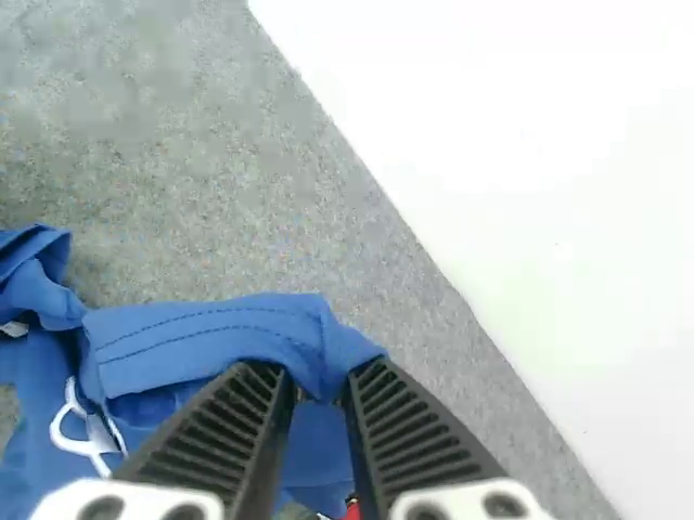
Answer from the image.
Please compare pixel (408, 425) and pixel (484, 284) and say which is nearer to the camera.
pixel (408, 425)
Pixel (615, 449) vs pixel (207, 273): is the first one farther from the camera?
Yes.
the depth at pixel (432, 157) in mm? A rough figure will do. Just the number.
496
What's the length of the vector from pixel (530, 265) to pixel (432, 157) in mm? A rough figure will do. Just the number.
149
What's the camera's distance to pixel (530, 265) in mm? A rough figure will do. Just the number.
498
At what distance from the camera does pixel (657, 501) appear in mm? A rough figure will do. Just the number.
557
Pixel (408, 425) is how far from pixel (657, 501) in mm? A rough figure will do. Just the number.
619
